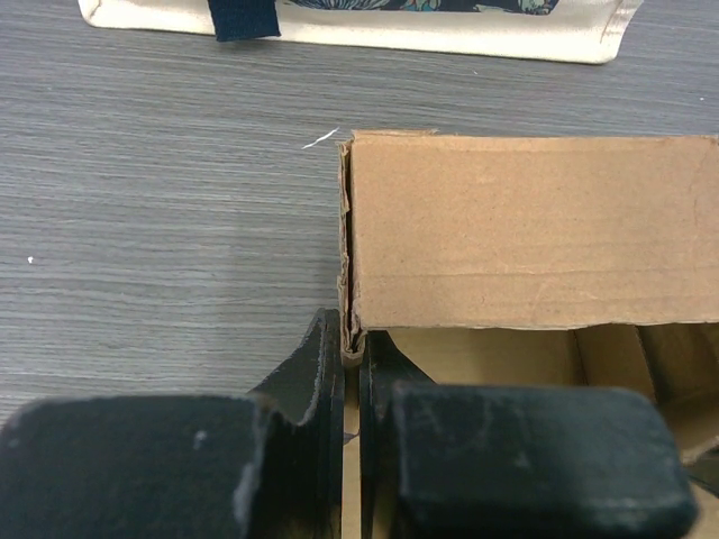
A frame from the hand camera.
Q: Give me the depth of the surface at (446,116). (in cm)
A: 26.6
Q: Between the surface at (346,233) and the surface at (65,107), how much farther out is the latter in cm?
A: 13.5
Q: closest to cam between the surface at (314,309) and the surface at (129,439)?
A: surface at (129,439)
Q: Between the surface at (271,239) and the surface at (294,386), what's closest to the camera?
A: surface at (294,386)
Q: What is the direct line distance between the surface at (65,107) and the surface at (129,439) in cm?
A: 28.0
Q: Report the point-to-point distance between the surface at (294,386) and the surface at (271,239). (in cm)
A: 15.0
